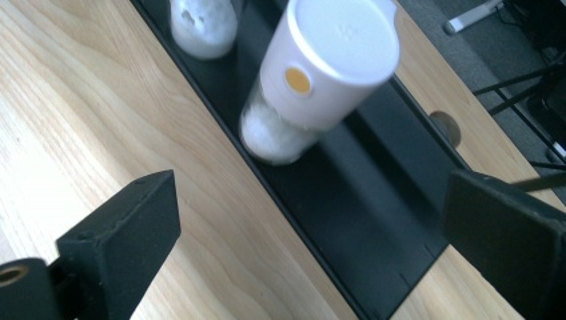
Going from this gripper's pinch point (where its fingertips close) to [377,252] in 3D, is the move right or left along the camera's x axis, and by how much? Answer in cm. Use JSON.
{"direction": "right", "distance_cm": 8.4}

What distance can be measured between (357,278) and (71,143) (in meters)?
0.271

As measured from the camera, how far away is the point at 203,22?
0.273 meters

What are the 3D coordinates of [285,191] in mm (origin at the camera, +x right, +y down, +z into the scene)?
(2, 29, 272)

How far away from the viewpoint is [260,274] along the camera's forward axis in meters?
0.243

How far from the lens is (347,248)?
0.276 m

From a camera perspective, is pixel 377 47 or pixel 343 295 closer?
pixel 377 47

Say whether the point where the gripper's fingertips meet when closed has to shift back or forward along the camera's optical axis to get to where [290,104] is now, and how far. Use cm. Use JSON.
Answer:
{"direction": "forward", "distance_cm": 8.6}

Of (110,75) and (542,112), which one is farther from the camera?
(542,112)

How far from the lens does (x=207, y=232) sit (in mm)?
241

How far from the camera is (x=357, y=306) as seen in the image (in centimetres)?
26.3

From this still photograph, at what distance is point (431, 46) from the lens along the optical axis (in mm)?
419

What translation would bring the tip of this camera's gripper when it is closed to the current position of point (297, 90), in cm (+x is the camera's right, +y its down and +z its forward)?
(0.0, -5.1, 7.3)

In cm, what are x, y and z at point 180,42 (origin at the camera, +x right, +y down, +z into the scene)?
(-10.0, -11.6, 28.5)

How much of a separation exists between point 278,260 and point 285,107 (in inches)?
5.24

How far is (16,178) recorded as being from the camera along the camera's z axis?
213mm

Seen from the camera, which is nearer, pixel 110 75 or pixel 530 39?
pixel 110 75

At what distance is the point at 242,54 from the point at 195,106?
0.079m

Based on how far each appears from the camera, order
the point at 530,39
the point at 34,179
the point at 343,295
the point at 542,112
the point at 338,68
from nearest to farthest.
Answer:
the point at 338,68 < the point at 34,179 < the point at 343,295 < the point at 542,112 < the point at 530,39

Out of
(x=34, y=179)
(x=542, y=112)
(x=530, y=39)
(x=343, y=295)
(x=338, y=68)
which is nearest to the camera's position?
(x=338, y=68)

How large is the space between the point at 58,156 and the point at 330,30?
223 millimetres

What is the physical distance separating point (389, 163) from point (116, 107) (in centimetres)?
27.6

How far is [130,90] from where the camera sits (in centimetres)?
25.8

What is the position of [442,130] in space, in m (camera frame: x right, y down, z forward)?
(0.203, -0.038, 0.366)

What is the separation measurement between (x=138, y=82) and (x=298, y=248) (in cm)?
21.0

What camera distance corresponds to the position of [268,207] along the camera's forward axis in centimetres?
26.6

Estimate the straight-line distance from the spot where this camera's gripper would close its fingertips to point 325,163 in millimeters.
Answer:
186
